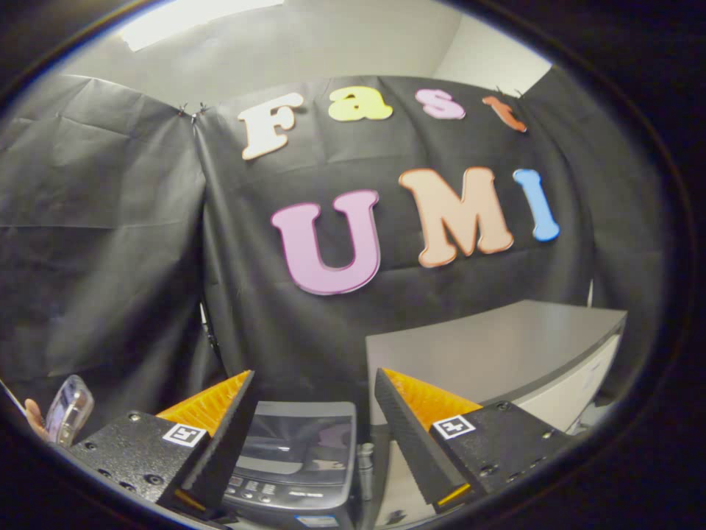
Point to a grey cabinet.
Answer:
(495, 352)

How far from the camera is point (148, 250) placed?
43.4cm

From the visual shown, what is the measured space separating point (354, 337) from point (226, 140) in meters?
0.849

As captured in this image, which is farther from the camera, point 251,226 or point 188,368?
point 251,226

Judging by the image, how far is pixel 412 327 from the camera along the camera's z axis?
2.086 ft

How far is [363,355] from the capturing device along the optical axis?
0.634m

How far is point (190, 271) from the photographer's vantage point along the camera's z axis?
57.2 centimetres

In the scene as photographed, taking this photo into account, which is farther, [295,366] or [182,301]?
[295,366]

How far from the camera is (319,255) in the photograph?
658 millimetres

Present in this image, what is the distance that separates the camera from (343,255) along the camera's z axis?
25.79 inches

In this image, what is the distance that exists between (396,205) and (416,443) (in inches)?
24.83

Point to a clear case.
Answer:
(71, 408)

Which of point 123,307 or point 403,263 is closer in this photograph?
point 123,307

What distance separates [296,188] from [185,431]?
687mm

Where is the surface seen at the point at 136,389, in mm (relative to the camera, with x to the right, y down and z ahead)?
(-466, 320, 293)

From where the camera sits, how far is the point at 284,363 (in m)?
0.637

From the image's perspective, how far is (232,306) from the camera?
24.79 inches

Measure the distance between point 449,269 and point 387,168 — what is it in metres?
0.364

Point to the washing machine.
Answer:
[297,460]

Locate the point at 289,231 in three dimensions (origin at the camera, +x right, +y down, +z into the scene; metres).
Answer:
(-0.177, -0.110, 0.655)
